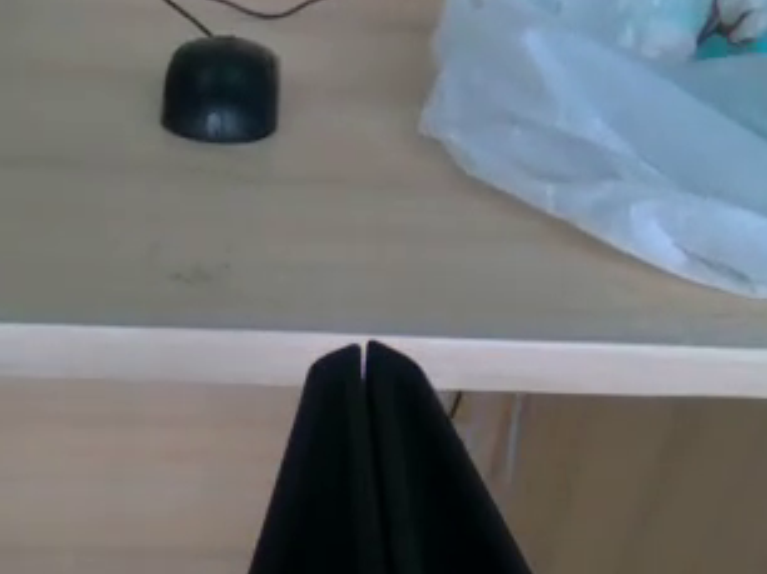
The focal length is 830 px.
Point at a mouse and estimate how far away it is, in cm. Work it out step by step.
Position in the image: (219, 99)
Edges: (164, 85), (279, 94)
Apparent span = √((279 − 164)² + (94 − 85)²) = 115 px
True span ≈ 5.0 cm
Depth = focal length × true span ÷ apparent span = 830 × 5.0 ÷ 115 = 36.1 cm
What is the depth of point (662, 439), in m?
0.566
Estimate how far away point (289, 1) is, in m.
0.539
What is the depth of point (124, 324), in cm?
25.3
